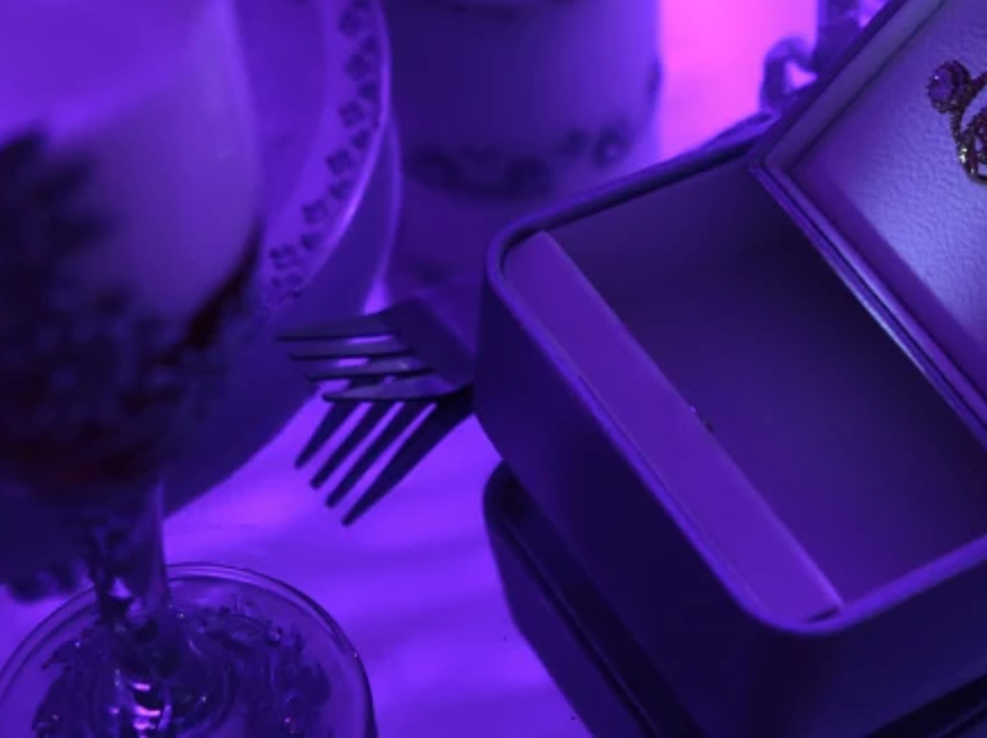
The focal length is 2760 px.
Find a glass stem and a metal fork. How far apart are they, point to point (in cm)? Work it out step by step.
Glass stem: at (127, 556), depth ≈ 38.9 cm
Metal fork: at (387, 389), depth ≈ 43.4 cm
Difference in the image plane ≈ 3.9 cm
Depth difference = 43.4 − 38.9 = 4.5 cm
Straight-line distance = √(difference in the image plane² + depth difference²) = √(3.9² + 4.5²) = 6.0 cm
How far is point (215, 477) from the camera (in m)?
0.451
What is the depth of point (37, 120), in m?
0.304
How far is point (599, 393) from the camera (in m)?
0.391
